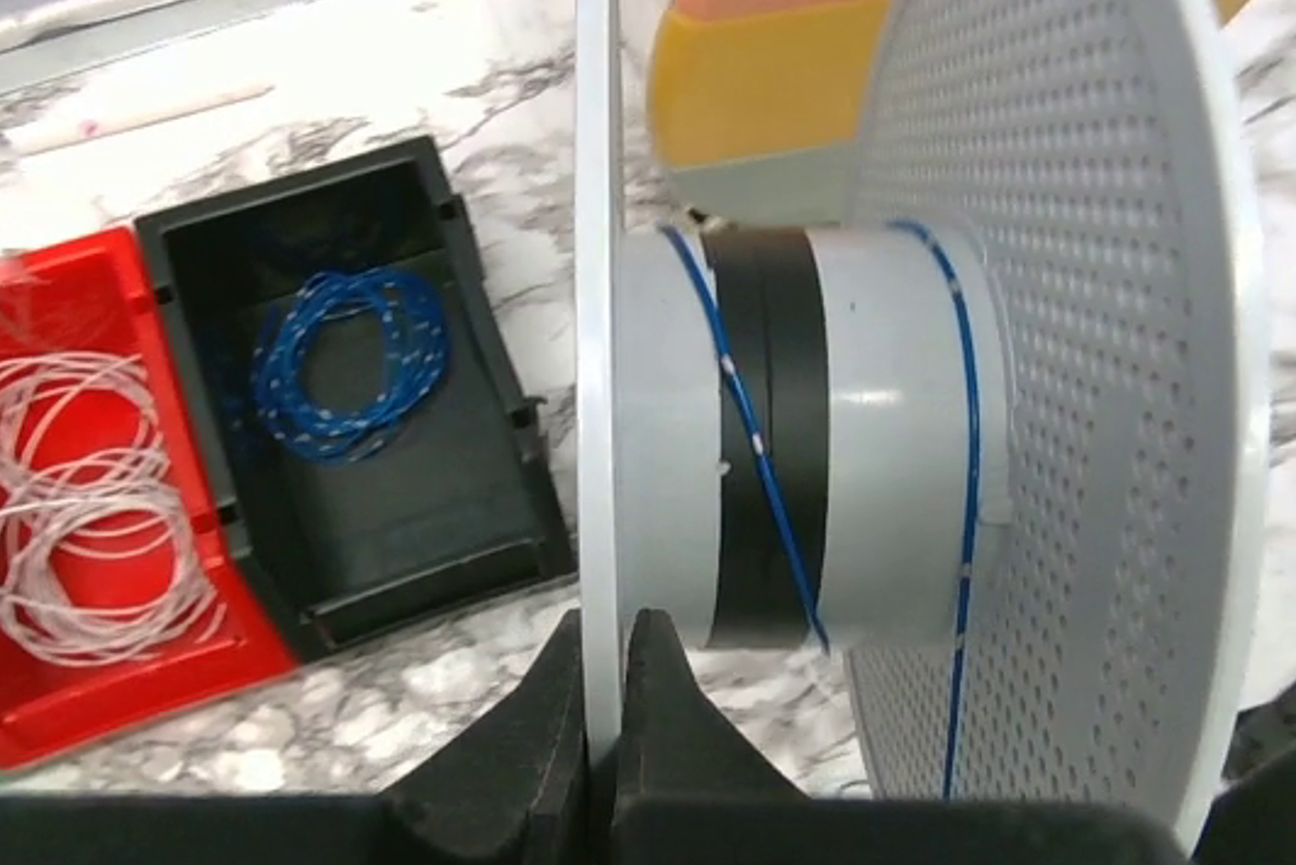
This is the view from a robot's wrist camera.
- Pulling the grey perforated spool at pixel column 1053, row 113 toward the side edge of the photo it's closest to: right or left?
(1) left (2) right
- 2
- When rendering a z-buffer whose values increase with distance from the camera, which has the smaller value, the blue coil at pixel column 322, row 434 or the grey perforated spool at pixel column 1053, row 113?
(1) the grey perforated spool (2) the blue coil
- 1
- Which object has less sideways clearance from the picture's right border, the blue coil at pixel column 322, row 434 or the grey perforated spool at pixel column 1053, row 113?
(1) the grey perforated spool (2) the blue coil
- 1
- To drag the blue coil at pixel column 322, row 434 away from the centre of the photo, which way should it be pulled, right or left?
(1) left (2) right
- 1
